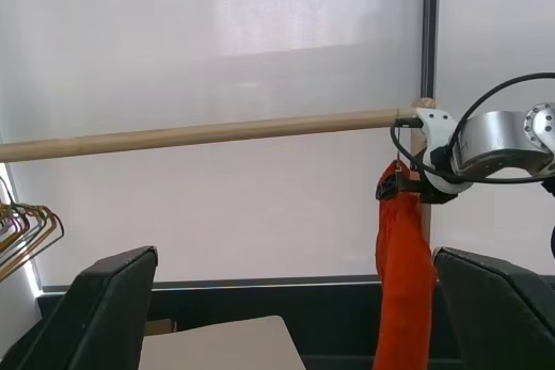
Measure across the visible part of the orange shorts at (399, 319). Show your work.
Actual size ≈ 7.2 cm
Edge pixels: (380, 318), (431, 323)
Size in pixels = √((431 - 380)² + (323 - 318)²) = 51 px
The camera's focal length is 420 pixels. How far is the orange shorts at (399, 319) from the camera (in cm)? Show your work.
Distance from the camera = focal length · actual size / size in pixels = 420 · 7.2 / 51 = 59.3 cm
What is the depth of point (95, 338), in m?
0.069
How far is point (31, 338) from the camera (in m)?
0.067
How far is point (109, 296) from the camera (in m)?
0.075
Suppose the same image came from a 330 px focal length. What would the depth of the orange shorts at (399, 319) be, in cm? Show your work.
Distance from the camera = focal length · actual size / size in pixels = 330 · 7.2 / 51 = 46.6 cm
